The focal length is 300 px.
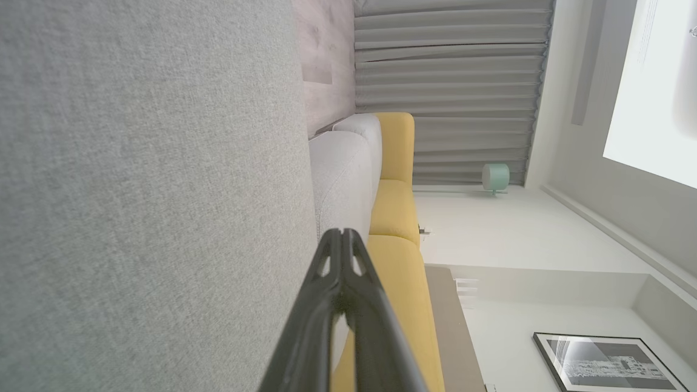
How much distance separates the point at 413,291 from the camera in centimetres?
126.3

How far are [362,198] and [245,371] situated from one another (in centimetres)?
97.5

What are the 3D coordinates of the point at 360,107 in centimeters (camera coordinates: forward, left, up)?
(361.0, -13.9, 105.3)

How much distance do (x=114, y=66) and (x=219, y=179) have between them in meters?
0.085

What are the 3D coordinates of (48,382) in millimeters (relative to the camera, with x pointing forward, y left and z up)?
(94, 110, -68)

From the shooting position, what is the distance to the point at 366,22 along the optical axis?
10.941 feet

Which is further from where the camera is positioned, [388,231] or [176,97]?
[388,231]

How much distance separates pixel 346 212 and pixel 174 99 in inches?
26.89

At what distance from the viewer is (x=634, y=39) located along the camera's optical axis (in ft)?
7.381

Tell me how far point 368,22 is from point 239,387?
12.288 feet

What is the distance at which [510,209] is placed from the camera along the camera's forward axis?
297.0 centimetres

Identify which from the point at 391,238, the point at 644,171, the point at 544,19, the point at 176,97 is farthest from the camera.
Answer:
the point at 544,19

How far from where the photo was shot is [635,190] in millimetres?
2304

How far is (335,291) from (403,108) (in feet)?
12.193

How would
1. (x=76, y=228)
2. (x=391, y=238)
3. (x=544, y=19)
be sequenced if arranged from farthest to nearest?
(x=544, y=19)
(x=391, y=238)
(x=76, y=228)

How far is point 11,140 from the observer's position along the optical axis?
0.089m

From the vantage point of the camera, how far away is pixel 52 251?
3.88 inches

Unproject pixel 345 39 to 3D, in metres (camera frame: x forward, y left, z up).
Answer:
(2.796, 0.032, 1.435)

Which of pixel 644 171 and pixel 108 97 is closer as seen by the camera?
pixel 108 97

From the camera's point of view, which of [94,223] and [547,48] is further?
[547,48]

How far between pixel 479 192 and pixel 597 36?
1843 mm

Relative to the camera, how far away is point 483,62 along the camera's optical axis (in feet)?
10.849

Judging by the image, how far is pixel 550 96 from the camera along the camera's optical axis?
3288 mm
